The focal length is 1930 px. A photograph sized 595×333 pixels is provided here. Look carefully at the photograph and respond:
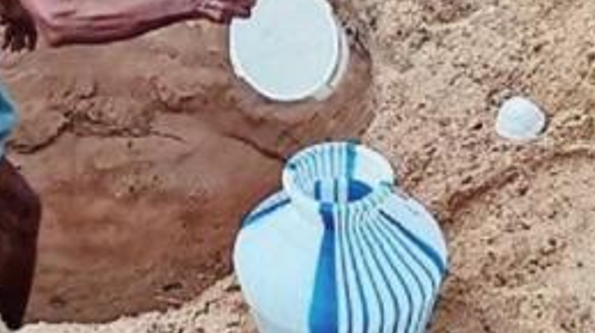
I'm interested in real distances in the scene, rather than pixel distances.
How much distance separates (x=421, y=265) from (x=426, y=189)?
43 centimetres

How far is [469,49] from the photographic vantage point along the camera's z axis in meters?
3.64

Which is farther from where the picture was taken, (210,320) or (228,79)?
(228,79)

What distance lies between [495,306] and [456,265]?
5.2 inches

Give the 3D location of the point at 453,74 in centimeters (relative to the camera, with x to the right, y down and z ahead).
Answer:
(29, -17, 362)

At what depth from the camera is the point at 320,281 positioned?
2.96 m

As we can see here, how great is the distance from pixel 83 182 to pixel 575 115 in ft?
3.97

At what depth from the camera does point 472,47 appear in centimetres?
364

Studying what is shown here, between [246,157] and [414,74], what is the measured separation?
62 cm

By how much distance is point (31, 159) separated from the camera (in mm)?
4210

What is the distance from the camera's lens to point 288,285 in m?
2.98

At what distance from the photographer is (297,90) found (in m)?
3.30

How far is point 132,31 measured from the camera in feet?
9.63

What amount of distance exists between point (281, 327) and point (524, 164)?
0.64m

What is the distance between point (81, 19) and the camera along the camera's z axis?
2.88 meters

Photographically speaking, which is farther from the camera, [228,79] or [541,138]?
[228,79]

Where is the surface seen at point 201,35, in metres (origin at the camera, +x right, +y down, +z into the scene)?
(-0.21, -0.29, 4.26)

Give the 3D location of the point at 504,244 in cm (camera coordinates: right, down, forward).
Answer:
(35, 13, 328)

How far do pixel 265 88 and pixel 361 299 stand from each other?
526mm

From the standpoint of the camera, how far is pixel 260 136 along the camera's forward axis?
4162 millimetres

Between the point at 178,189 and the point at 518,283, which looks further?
the point at 178,189
